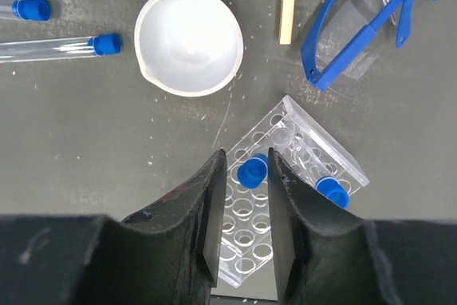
[request] If the camera rolled a half turn around its lens axis, which side of the image would the blue cap near 25,9 be on, left or right? Answer in JSON.
[reply] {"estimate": "right"}
[request] Suppose a pointer is wrongly resting on the tan wooden stick near 288,17 instead of the blue cap near 25,9. To fix it, should it slide right or left in the picture? Answer in JSON.
[reply] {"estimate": "left"}
